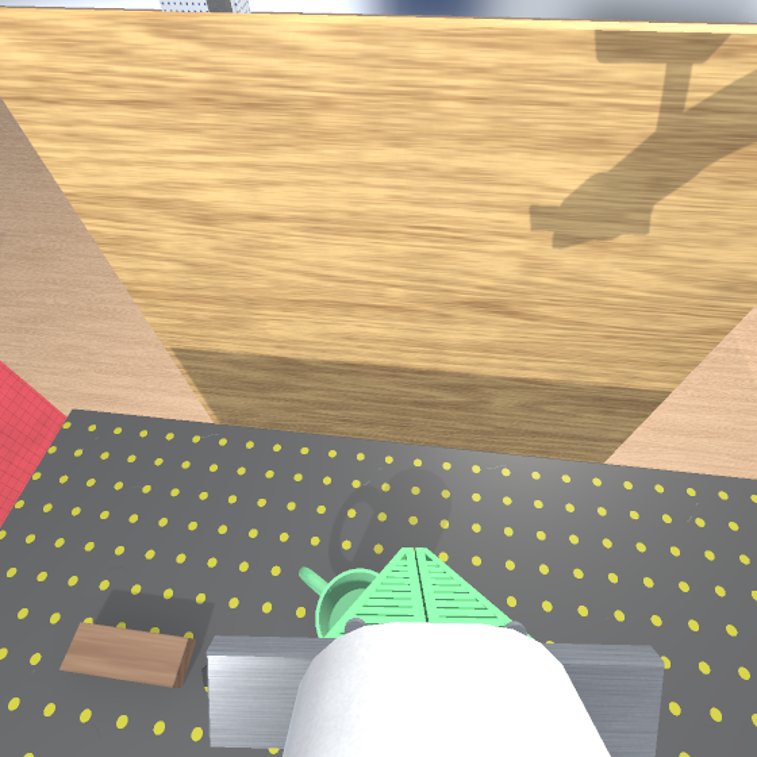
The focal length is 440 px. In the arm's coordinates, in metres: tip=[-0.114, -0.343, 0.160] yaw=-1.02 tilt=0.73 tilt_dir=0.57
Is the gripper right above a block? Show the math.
Block: at (129, 654)
Going straight down, the gripper lands at: (398, 632)
Gap right in the picture ~ -0.248 m
Gap up in the picture ~ -0.019 m
Picture right, in the arm's axes = (cos(yaw), sin(yaw)) = (cos(-1.02), sin(-1.02)) = (0.523, -0.852)
Picture up, in the arm's axes = (-sin(yaw), cos(yaw)) = (0.852, 0.523)
Move = gap right * picture right + gap up * picture up = -0.248 * (0.523, -0.852) + (-0.019) * (0.852, 0.523) = (-0.146, 0.201) m
New position = tip + move = (-0.114, -0.343) + (-0.146, 0.201) = (-0.260, -0.142) m
Length of the move = sqrt((-0.146)**2 + 0.201**2) = 0.248 m
Lined up (within 0.02 m)? 0.248 >= 0.02, so no
